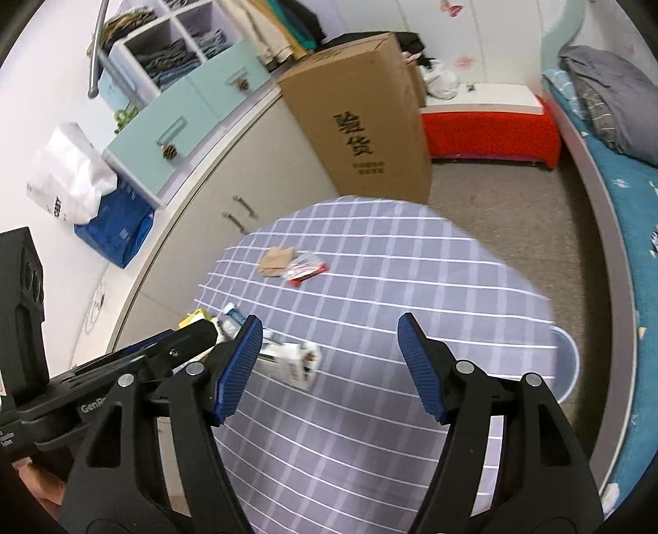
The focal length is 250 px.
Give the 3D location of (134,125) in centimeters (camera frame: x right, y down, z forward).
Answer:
(-58.7, -38.1, 51.4)

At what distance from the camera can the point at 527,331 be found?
202 mm

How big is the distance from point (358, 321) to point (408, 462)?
7.16 inches

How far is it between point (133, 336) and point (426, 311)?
70.2cm

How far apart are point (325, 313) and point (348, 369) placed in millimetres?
83

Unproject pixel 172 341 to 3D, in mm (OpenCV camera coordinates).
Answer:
(-85, 48, 110)

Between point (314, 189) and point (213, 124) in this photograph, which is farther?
point (314, 189)

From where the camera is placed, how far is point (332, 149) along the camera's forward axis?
42.01 inches

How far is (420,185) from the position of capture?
3.564ft

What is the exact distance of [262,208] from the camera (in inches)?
35.39

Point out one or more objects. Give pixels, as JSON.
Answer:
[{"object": "pale blue bin", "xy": [566, 366]}]

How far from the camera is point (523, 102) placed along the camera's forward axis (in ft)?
2.66

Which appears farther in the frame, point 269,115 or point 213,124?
point 269,115

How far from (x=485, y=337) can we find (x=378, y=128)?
879mm

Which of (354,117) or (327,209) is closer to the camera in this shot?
(327,209)

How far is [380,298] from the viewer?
30.6cm

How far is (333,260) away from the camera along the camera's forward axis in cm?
37.1

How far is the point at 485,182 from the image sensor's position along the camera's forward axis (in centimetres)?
113.7
